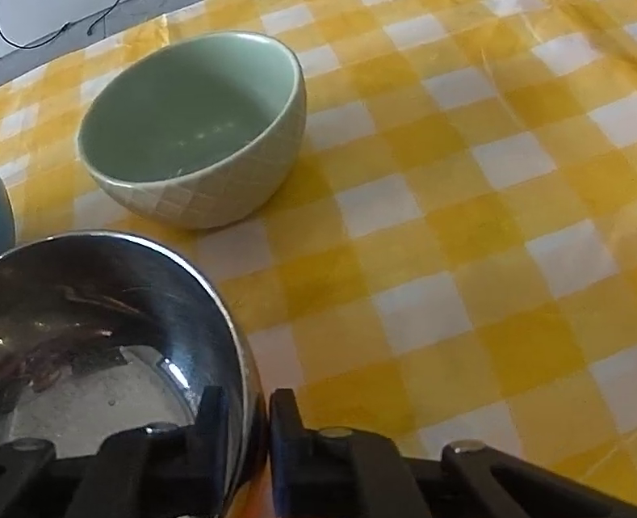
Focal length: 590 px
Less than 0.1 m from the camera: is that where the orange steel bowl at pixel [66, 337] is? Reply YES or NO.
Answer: NO
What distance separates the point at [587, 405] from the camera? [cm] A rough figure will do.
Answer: approximately 19 cm
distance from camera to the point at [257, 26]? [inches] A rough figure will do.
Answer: approximately 14 in
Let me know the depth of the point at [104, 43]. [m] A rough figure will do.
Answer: approximately 0.40 m
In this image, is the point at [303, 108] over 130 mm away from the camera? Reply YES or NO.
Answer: YES
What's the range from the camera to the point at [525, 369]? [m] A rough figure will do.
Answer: approximately 0.20 m
